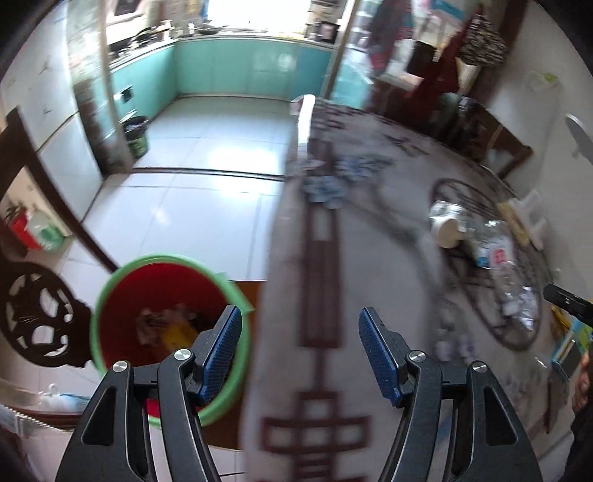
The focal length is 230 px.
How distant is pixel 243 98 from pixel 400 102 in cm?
188.1

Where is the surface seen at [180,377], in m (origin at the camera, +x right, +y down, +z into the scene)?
(-0.040, 0.044, 0.063)

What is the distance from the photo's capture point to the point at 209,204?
1.217 meters

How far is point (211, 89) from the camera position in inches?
77.14

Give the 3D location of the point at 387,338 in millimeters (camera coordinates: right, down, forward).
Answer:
(39, 38, 88)

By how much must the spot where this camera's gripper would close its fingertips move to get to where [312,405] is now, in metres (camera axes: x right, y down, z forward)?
(0.014, 0.105, 0.041)

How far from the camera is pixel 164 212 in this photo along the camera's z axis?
3.708 feet

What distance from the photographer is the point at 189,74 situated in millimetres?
1741

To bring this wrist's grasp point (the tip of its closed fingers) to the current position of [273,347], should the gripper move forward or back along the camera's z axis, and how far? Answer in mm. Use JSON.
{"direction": "forward", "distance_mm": 68}

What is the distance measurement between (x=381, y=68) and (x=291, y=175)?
0.877 metres

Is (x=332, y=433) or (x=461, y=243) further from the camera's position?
(x=461, y=243)

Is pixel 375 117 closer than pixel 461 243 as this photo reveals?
No

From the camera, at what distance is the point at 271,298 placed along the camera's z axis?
23.4 cm

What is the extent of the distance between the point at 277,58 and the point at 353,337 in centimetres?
251.0

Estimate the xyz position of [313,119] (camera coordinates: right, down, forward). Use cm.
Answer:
(3.7, -28.3, 43.7)

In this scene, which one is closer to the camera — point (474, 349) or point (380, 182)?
point (474, 349)

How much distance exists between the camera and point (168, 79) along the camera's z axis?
158.8 cm

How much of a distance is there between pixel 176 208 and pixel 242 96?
174.3 cm

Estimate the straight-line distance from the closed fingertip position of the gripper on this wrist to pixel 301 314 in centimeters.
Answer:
9.1

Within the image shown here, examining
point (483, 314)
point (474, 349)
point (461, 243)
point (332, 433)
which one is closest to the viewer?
point (332, 433)

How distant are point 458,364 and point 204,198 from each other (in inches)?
52.79

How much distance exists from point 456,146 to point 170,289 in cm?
130.3

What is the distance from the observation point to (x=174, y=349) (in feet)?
1.162

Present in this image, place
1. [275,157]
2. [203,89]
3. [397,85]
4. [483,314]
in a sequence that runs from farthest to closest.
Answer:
1. [203,89]
2. [275,157]
3. [397,85]
4. [483,314]

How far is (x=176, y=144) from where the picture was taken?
1.478m

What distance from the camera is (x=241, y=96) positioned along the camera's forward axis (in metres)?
2.080

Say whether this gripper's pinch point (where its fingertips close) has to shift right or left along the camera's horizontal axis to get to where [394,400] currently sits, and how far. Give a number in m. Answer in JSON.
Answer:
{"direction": "right", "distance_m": 0.035}
